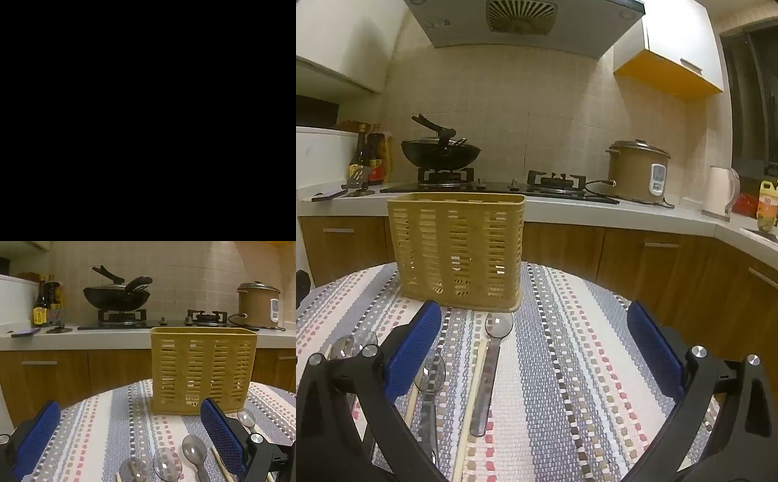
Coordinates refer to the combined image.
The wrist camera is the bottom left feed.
Could you work out the distance between the kitchen counter at (x=101, y=338) and the surface at (x=75, y=420)? Tell me briefly. -> It comes to 0.284 m.
Checking: how far is the kitchen counter at (x=101, y=338) from my camera right now? Tell me briefly. -> Approximately 0.518 m.
Estimate depth: the wok at (x=116, y=298). Tell me briefly. -> Roughly 0.685 m.
